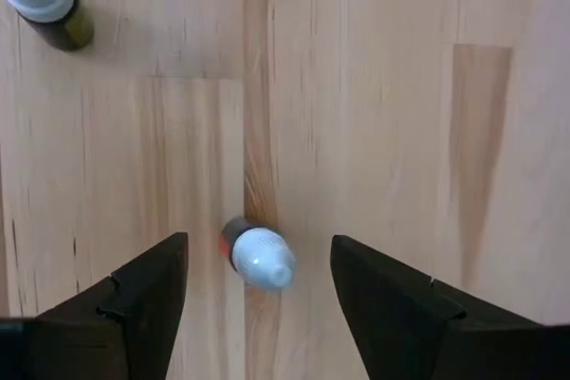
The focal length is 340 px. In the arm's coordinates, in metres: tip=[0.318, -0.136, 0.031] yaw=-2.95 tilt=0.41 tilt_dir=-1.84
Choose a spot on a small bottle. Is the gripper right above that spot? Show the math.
Small bottle: at (255, 248)
Going straight down, the gripper lands at: (267, 252)
Error right in the image ≈ -0.006 m
Error up in the image ≈ 0.003 m
Image right, in the arm's axes = (cos(yaw), sin(yaw)) = (cos(-2.95), sin(-2.95)) = (-0.982, -0.190)
Image up, in the arm's axes = (-sin(yaw), cos(yaw)) = (0.190, -0.982)
Move = error right × image right + error up × image up = -0.006 × (-0.982, -0.190) + 0.003 × (0.190, -0.982) = (0.006, -0.002) m
Goal = tip + move = (0.318, -0.136) + (0.006, -0.002) = (0.324, -0.138) m
Distance to move = √(0.006² + (-0.002)²) = 0.006 m
Lined up (within 0.02 m)? 0.006 < 0.02, so yes
